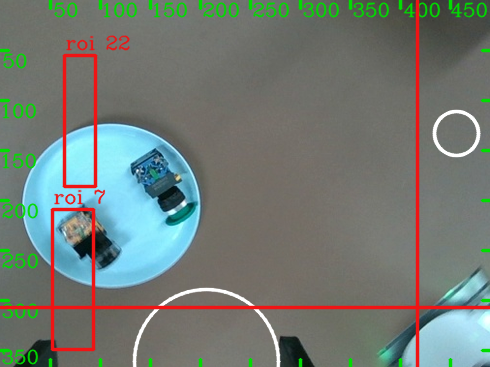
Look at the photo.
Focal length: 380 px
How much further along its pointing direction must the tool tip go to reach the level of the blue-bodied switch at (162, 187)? roughly 229 mm
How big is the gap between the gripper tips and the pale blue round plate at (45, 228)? roughly 285 mm
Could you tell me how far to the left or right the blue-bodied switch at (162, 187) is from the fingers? left by 23 mm
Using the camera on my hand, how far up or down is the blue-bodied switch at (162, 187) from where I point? up by 59 mm
